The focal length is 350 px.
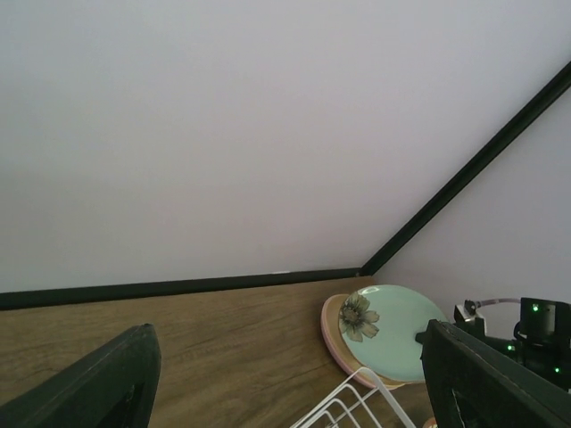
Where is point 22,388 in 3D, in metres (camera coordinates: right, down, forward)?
(-0.265, 0.170, 0.344)

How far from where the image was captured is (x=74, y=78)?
0.942ft

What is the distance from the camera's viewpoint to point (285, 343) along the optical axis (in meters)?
0.581

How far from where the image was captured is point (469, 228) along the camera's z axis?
0.820 metres

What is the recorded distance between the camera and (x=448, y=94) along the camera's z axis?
1.893 feet

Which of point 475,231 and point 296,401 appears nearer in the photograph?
point 296,401

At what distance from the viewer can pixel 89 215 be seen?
395 millimetres

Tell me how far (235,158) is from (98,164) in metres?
0.156

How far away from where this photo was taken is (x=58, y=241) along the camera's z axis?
39.8 centimetres

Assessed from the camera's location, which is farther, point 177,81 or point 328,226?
point 328,226

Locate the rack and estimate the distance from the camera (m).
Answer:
(352,401), 0.570 m

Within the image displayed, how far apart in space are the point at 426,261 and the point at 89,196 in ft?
2.527

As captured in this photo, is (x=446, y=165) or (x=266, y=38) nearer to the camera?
(x=266, y=38)

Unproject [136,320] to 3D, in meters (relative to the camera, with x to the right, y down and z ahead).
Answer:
(-0.202, 0.138, 0.462)

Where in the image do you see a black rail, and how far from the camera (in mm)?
[178, 287], 560 mm

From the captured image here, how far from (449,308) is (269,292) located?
1.528 feet

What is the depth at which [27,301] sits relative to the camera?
0.413 metres

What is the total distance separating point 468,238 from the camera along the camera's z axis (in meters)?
0.820

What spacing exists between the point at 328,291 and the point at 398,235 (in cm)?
28.0
